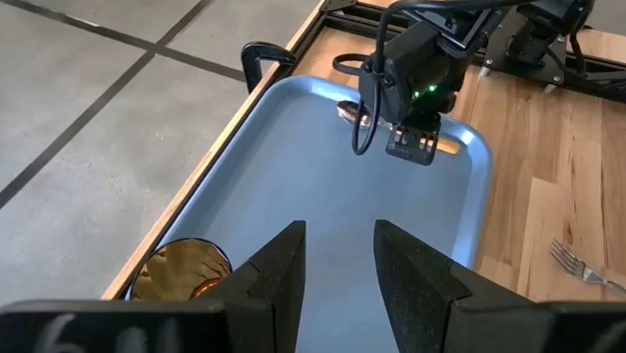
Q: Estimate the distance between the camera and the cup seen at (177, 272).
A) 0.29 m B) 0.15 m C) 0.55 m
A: A) 0.29 m
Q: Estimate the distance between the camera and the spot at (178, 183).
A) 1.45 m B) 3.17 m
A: A) 1.45 m
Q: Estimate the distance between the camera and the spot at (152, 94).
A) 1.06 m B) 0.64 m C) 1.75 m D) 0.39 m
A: C) 1.75 m
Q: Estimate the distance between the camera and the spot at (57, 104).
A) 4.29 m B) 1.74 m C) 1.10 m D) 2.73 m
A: B) 1.74 m
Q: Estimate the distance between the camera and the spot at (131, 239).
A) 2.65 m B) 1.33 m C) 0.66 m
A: B) 1.33 m
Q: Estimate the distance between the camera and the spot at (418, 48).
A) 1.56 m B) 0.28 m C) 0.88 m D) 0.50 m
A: B) 0.28 m
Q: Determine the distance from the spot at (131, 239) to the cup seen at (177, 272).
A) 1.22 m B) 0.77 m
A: A) 1.22 m
